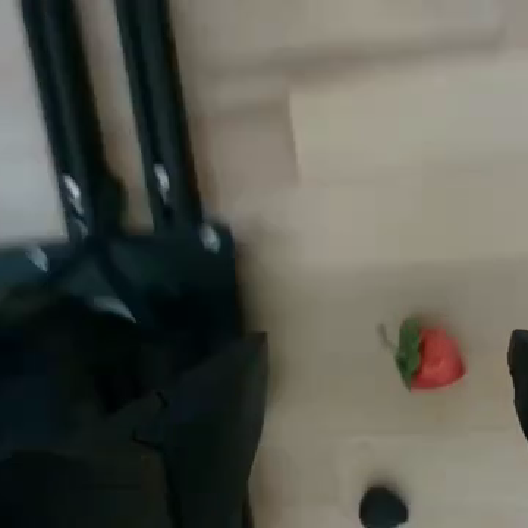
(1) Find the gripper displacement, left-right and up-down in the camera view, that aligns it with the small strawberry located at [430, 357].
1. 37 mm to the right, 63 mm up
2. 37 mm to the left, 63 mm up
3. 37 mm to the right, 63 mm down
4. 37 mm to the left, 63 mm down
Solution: 3
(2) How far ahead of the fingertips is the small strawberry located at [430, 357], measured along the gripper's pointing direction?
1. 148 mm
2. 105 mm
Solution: 2
